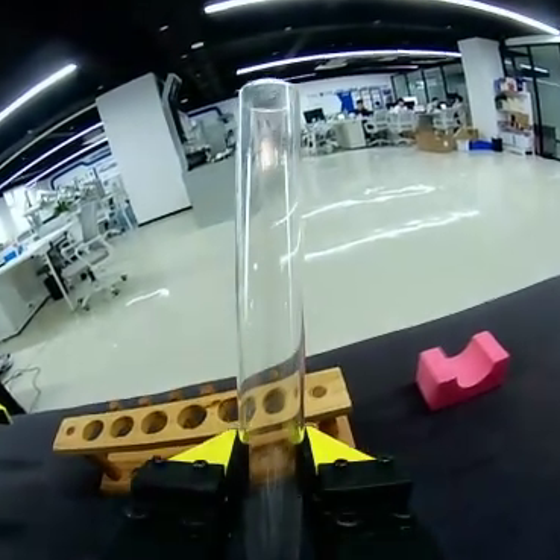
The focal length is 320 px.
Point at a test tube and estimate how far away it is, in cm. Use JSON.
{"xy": [267, 220], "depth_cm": 8.9}
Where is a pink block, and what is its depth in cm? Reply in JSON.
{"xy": [449, 380], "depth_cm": 23.4}
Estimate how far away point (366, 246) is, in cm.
239.0
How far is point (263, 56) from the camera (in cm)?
427.1
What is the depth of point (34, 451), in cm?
29.9
